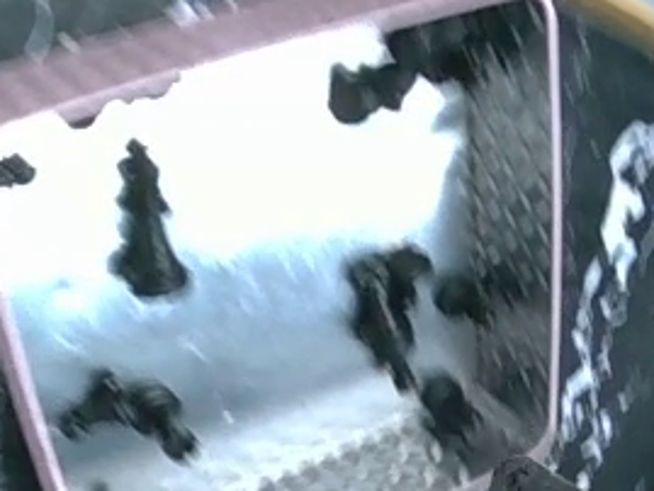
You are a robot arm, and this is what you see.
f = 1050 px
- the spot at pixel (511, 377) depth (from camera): 39cm
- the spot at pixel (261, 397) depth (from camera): 37cm
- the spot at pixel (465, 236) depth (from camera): 38cm
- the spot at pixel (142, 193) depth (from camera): 31cm
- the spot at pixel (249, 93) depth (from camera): 32cm
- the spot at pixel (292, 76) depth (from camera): 33cm
